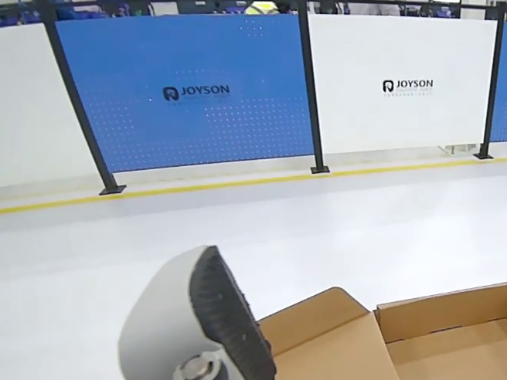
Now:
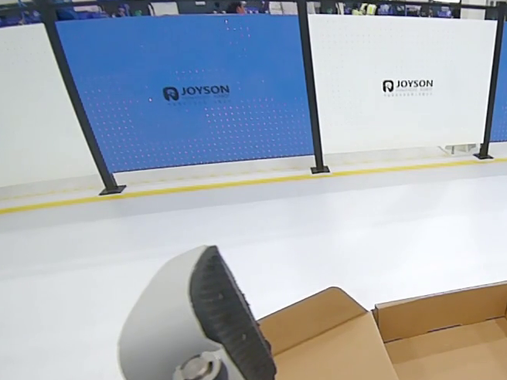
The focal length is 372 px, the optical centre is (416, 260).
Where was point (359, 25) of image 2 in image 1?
[359, 25]
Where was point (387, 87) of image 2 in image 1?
[387, 87]
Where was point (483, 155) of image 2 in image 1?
[483, 155]
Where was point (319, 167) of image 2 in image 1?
[319, 167]
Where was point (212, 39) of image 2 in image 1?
[212, 38]
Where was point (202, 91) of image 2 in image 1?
[202, 91]
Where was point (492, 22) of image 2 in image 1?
[492, 22]
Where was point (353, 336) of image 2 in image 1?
[355, 336]
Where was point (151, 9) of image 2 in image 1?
[151, 9]
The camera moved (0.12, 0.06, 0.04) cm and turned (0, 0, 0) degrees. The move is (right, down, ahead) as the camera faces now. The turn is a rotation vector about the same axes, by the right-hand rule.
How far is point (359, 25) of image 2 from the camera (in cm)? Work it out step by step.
In image 1: (359, 25)
Lens distortion: too large to triangulate
Depth ~ 246.1 cm
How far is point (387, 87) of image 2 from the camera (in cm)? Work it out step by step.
In image 1: (387, 87)
Lens distortion: small
Corrected for the turn = (387, 87) rotated by (0, 0, 0) degrees = (387, 87)
Disparity in x = 387 - 387 = 0 px, too small to triangulate
Depth ~ 275.1 cm
